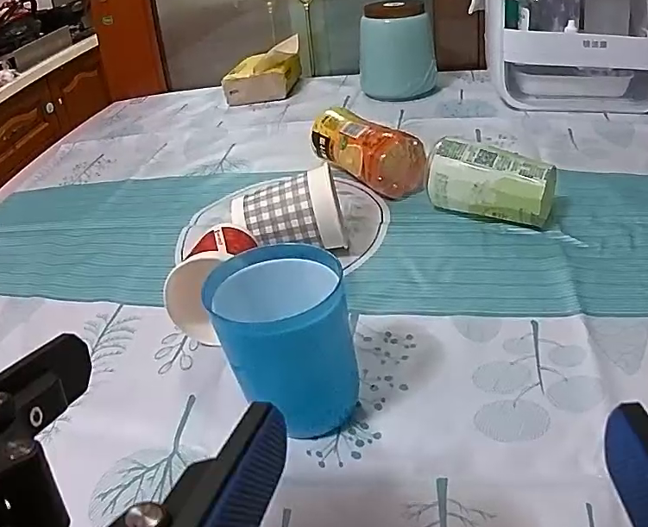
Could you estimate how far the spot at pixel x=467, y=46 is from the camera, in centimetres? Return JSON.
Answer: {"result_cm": 85.2}
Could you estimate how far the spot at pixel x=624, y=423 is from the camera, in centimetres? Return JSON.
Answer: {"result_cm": 9.6}
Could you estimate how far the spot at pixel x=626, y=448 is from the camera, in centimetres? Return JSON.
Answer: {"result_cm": 9.3}
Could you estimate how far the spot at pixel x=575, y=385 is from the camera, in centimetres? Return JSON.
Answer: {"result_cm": 29.5}
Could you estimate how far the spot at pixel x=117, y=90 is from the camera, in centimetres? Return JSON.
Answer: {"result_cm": 102.1}
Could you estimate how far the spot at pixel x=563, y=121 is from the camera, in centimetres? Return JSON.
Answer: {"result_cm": 61.4}
